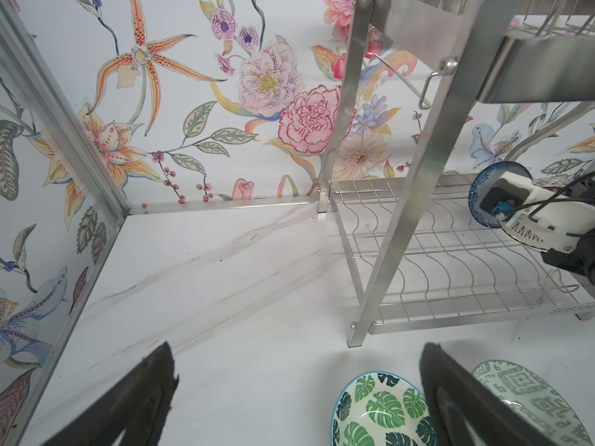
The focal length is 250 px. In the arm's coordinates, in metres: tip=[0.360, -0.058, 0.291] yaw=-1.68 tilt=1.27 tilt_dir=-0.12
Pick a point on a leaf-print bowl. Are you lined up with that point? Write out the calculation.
Leaf-print bowl: pixel (381, 409)
Where the gripper would land, going straight down: below the picture
Error right in the picture ~ 0.110 m
Error up in the picture ~ 0.035 m
Picture right, in the arm's axes = (cos(yaw), sin(yaw)) = (cos(-1.68), sin(-1.68)) = (-0.109, -0.994)
Picture up, in the arm's axes = (-sin(yaw), cos(yaw)) = (0.994, -0.109)
Move = error right * picture right + error up * picture up = 0.110 * (-0.109, -0.994) + 0.035 * (0.994, -0.109) = (0.023, -0.113) m
New position = tip + move = (0.360, -0.058) + (0.023, -0.113) = (0.383, -0.171) m
Length of the move = sqrt(0.023**2 + (-0.113)**2) = 0.115 m
Lined up (within 0.02 m)? 0.115 >= 0.02, so no
